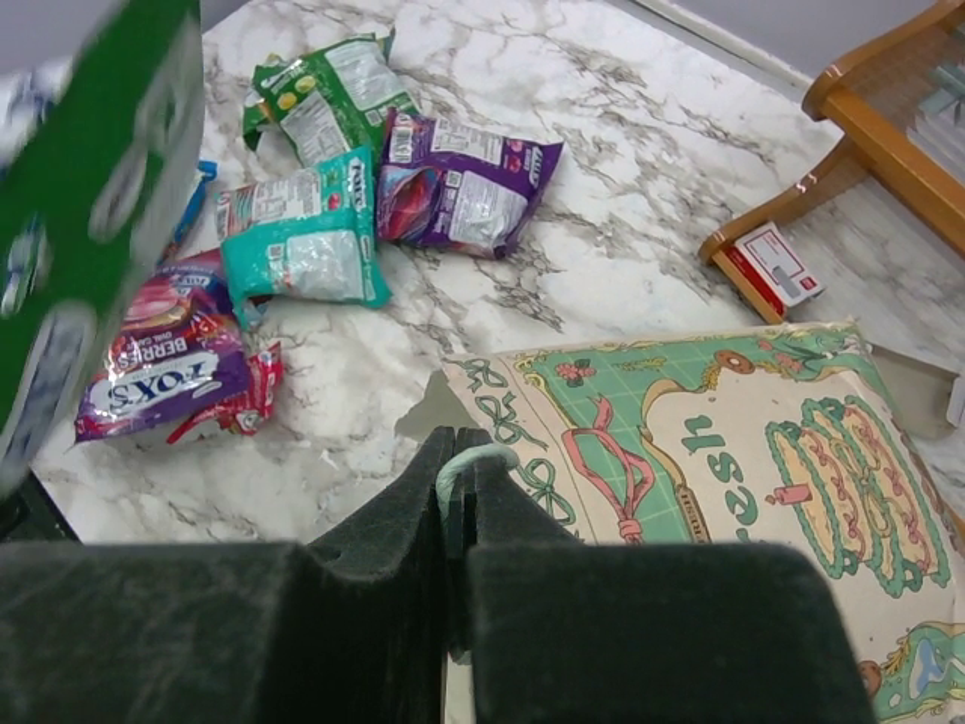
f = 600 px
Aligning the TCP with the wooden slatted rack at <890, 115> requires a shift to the right.
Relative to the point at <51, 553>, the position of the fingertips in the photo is higher.
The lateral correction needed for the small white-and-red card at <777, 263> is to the right.
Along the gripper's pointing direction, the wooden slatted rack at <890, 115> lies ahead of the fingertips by 249 mm.
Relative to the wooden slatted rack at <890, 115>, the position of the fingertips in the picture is lower.
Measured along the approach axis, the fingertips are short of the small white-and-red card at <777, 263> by 268 mm.
